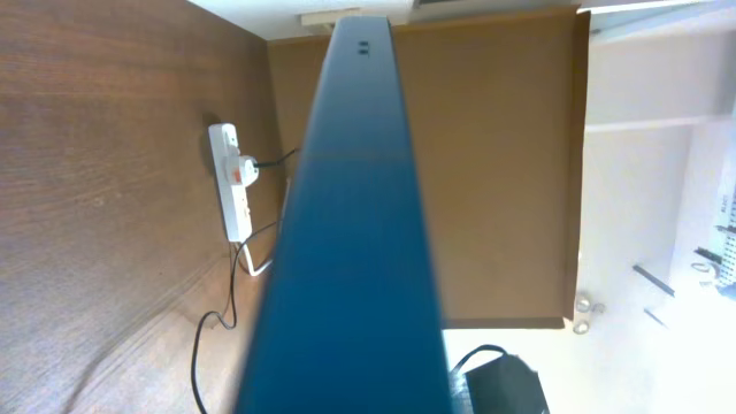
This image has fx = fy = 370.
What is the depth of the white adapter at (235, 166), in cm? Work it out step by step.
True span ≈ 20.5 cm
Endpoints: (228, 123), (247, 236)
Span in the image = sqrt((247 - 228)^2 + (236 - 123)^2) = 115 px
Distance from the camera = focal length * true span / span in the image = 370 * 20.5 / 115 = 66.0 cm
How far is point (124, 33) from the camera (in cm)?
43.8
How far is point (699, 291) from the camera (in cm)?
226.7
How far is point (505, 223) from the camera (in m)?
1.02
